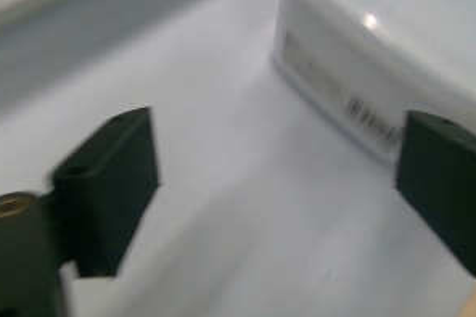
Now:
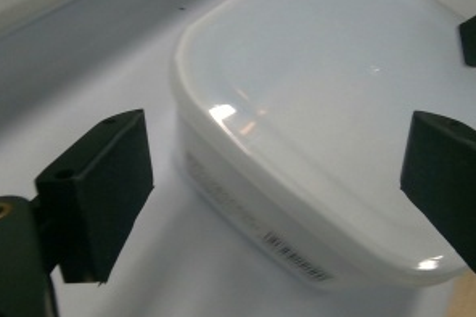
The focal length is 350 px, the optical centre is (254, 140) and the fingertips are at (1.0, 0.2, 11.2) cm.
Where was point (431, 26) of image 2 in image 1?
out of view
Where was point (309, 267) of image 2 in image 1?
[386, 131]
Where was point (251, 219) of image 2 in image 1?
[337, 90]
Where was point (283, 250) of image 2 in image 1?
[363, 116]
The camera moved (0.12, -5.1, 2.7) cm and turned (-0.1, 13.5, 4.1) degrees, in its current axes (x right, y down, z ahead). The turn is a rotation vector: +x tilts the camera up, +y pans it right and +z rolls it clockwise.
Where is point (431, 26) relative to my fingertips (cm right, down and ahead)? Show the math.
In image 1: out of view, so can't triangulate
Depth ≈ 15.1 cm
Right of the camera = (x - centre x) * depth / focal length = (431 - 254) * 15.1 / 350 = 7.6 cm
Down from the camera = (y - centre y) * depth / focal length = (26 - 140) * 15.1 / 350 = -4.9 cm
Offset = (right, down, depth) - fingertips = (7.6, -4.9, 15.1) - (1.0, 0.2, 11.2) = (6.6, -5.1, 3.9) cm
Would the fingertips close on that exact spot? no
